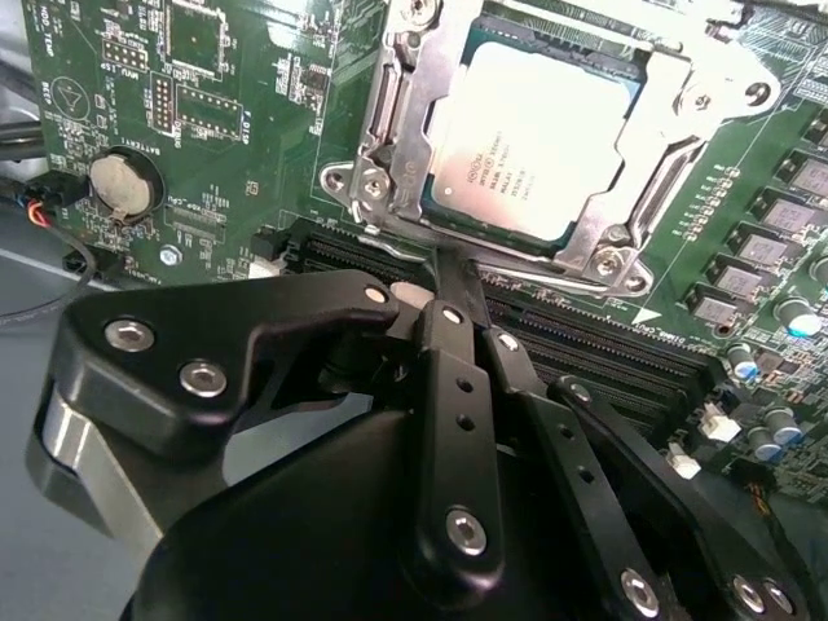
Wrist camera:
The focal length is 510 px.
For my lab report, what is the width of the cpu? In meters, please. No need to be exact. 0.05
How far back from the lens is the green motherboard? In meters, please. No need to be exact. 0.15
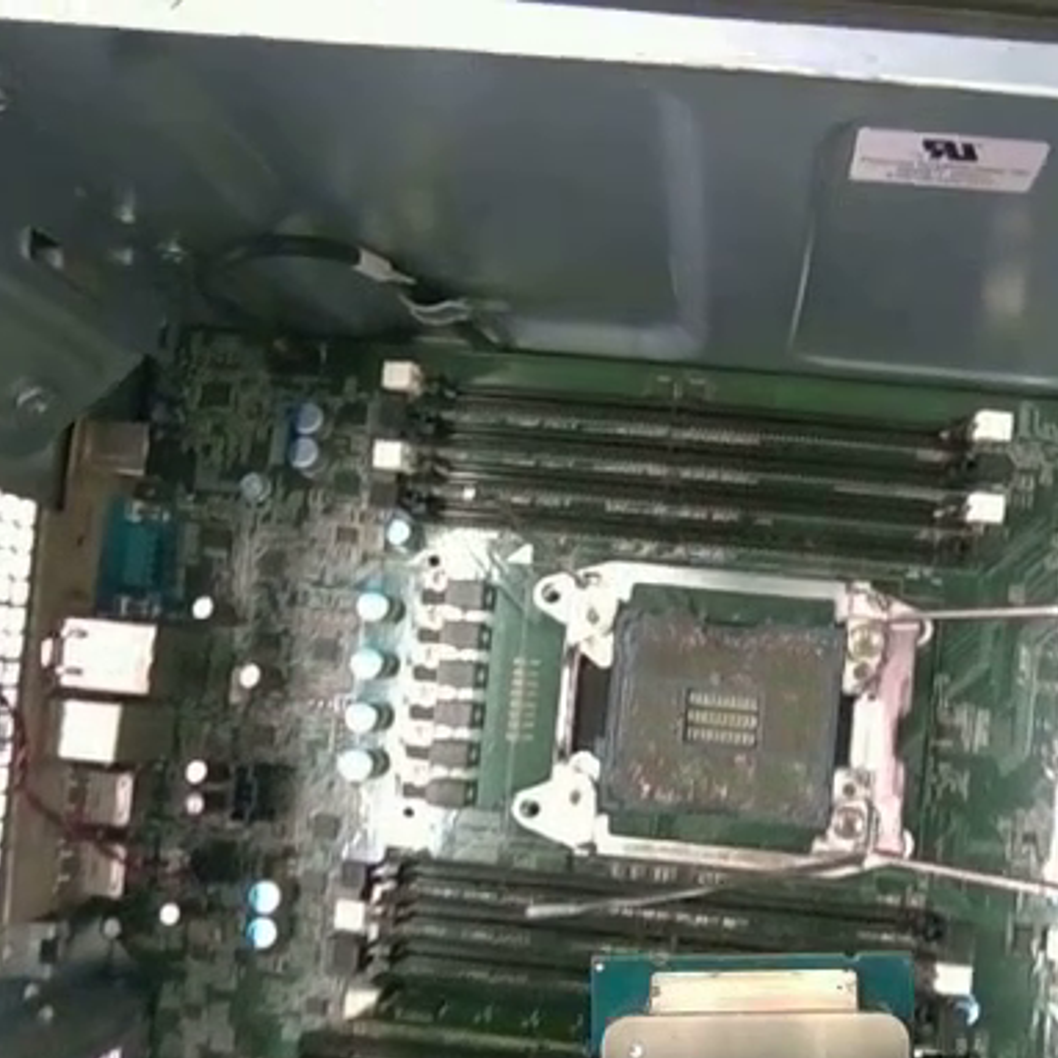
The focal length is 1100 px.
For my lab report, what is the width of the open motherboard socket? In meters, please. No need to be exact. 0.09
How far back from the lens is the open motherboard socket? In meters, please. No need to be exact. 0.28
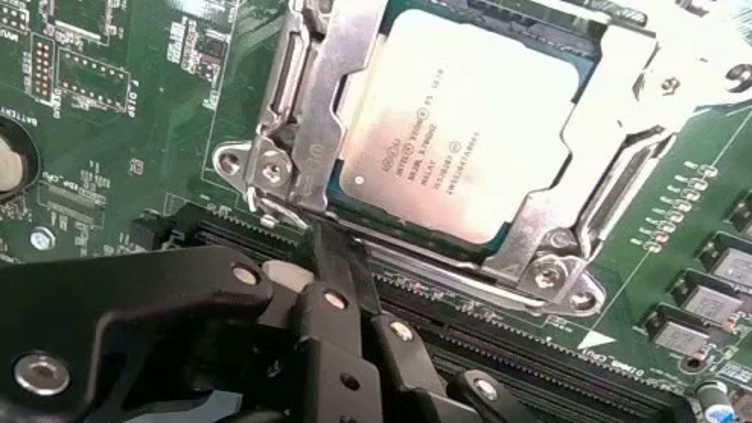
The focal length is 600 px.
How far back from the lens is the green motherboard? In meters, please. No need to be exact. 0.15
